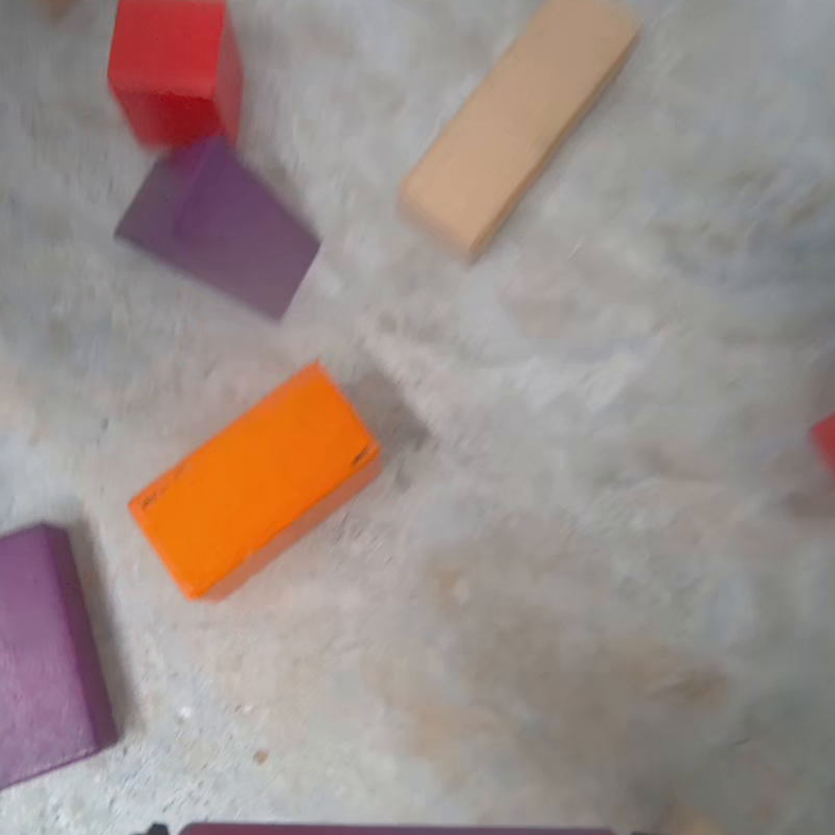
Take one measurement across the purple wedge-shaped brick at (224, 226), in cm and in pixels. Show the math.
Real size: about 3.2 cm
Edges: (197, 277), (253, 174)
Size in the image = sqrt((253 - 197)^2 + (277 - 174)^2) = 117 px
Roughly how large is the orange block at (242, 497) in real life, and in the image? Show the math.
Real size: about 5.8 cm
Edges: (162, 559), (356, 412)
Size in the image = sqrt((356 - 162)^2 + (559 - 412)^2) = 243 px
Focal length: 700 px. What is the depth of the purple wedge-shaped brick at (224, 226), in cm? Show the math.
Depth = focal length * real size / size in the image = 700 * 3.2 / 117 = 19.1 cm
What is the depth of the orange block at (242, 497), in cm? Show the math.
Depth = focal length * real size / size in the image = 700 * 5.8 / 243 = 16.7 cm
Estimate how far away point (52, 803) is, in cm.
18.9
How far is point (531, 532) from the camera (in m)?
0.203
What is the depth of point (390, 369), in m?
0.211
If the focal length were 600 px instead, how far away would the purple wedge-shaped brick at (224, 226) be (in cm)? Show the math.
Depth = focal length * real size / size in the image = 600 * 3.2 / 117 = 16.4 cm
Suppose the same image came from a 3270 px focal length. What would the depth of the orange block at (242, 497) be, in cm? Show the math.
Depth = focal length * real size / size in the image = 3270 * 5.8 / 243 = 78.0 cm
